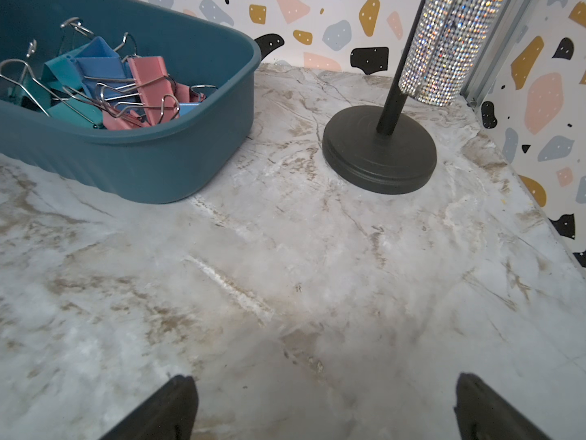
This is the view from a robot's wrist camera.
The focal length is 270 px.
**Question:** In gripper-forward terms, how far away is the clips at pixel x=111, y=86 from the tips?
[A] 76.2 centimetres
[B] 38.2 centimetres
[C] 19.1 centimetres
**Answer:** C

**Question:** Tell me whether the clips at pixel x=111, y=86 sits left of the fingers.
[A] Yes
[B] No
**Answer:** A

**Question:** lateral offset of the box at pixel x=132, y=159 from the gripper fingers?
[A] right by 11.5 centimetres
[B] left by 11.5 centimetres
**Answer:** B

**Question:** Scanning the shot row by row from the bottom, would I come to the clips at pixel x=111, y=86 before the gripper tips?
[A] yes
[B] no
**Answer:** B

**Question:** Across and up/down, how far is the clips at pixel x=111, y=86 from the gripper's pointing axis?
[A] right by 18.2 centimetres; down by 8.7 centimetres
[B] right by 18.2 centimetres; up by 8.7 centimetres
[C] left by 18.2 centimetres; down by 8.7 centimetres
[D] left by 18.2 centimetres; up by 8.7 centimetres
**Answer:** D

